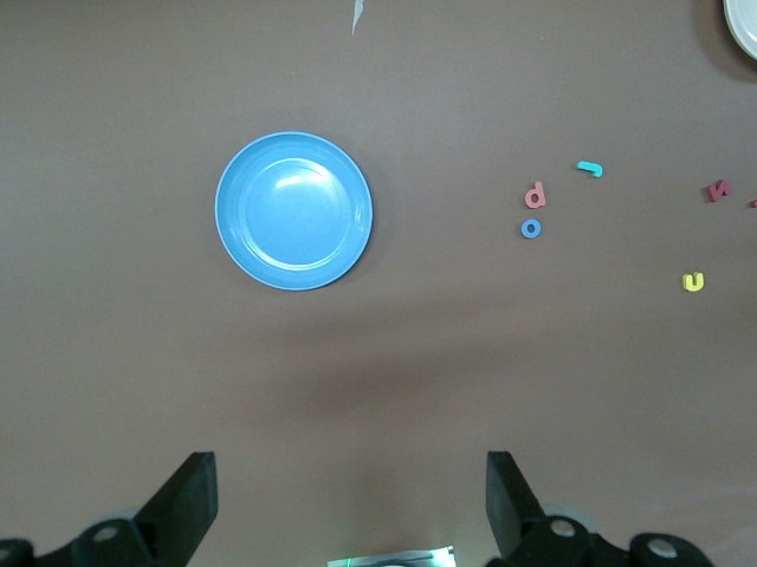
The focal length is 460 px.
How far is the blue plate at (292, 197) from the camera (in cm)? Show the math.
Actual size ~ 19.8 cm
Opposite edges: (293, 132), (293, 289)
Size in pixels = 289 - 132 = 157 px
Depth = focal length * actual size / size in pixels = 460 * 19.8 / 157 = 58.0 cm
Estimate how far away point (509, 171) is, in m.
0.592
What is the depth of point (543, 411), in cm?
65.2
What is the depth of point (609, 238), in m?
0.607
